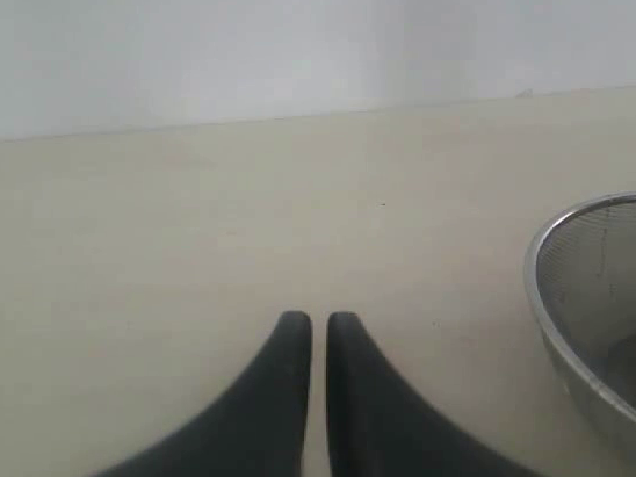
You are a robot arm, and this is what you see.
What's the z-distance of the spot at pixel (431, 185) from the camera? 52.9cm.
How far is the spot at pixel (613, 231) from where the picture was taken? 35.4cm.
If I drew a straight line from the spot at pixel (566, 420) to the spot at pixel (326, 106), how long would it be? 46.8cm.
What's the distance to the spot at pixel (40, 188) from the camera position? 55.8cm.
